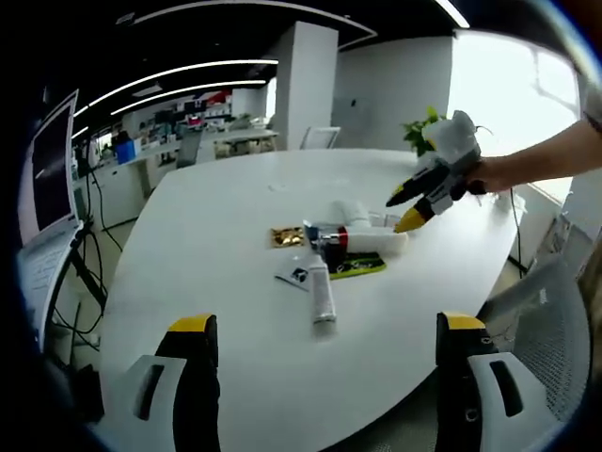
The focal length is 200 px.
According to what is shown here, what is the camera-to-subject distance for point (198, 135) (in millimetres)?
1535

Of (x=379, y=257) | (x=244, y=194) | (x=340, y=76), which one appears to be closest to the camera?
(x=379, y=257)

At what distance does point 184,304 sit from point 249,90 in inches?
247.26

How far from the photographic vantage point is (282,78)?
2213 millimetres

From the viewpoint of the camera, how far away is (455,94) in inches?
59.70

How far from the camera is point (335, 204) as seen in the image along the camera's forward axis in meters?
0.52

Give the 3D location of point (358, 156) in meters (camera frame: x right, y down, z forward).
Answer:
(0.222, -0.431, 1.090)

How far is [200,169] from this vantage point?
0.80 metres

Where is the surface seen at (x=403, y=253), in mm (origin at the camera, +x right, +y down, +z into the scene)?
(158, 43, 358)

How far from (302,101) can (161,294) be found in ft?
9.29

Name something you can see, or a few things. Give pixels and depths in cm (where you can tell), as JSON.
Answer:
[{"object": "mesh chair", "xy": [536, 320]}, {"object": "white tube", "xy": [323, 292], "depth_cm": 23.9}, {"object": "potted plant", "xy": [419, 138], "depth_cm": 89.8}, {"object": "monitor", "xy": [52, 165]}, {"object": "white table", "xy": [216, 217], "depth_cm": 43.2}, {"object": "white bottle", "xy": [372, 243], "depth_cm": 33.7}]

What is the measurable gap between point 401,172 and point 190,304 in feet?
3.16

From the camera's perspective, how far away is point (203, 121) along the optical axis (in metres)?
3.73

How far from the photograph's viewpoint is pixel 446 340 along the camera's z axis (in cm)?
7.5

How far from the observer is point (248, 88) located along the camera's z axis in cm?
441.9

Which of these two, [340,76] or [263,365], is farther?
[340,76]

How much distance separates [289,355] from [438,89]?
9.188 feet

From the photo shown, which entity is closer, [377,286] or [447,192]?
[447,192]
